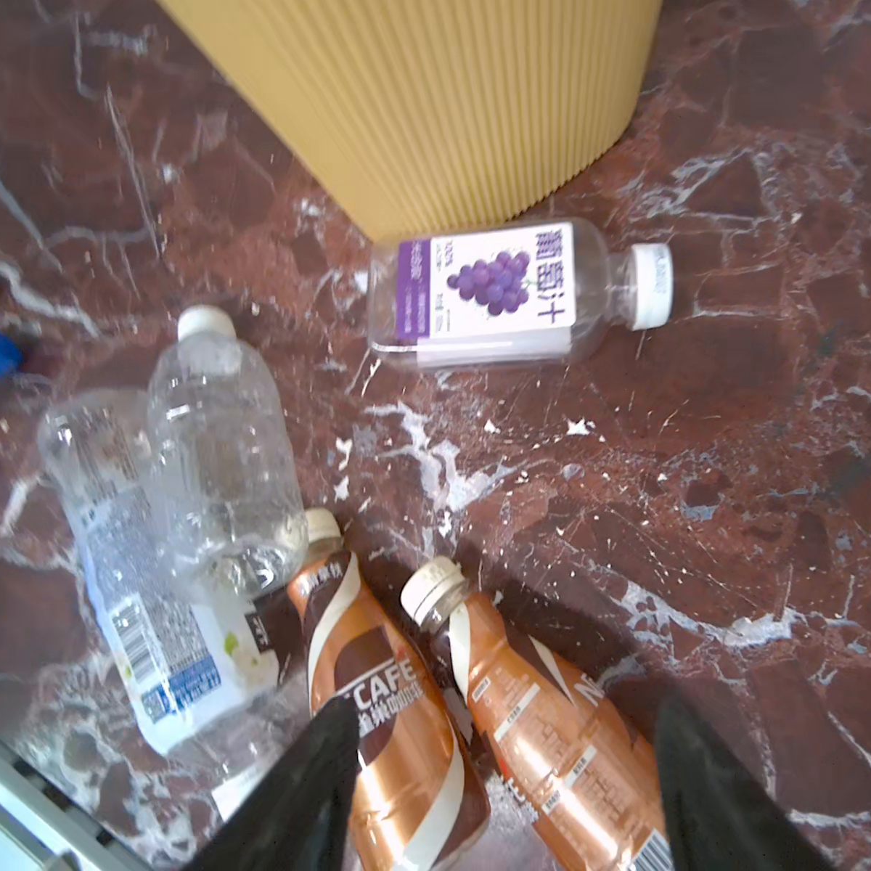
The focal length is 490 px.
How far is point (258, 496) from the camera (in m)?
0.229
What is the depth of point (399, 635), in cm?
24.3
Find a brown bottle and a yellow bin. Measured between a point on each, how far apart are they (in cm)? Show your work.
Brown bottle: pixel (578, 766), depth: about 20.1 cm
Yellow bin: pixel (443, 107), depth: about 20.3 cm
Difference across the image: about 26.1 cm
Depth difference = 20.3 - 20.1 = 0.2 cm
Total distance = sqrt(difference across the image^2 + depth difference^2) = sqrt(26.1^2 + 0.2^2) = 26.1 cm
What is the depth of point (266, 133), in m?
0.337
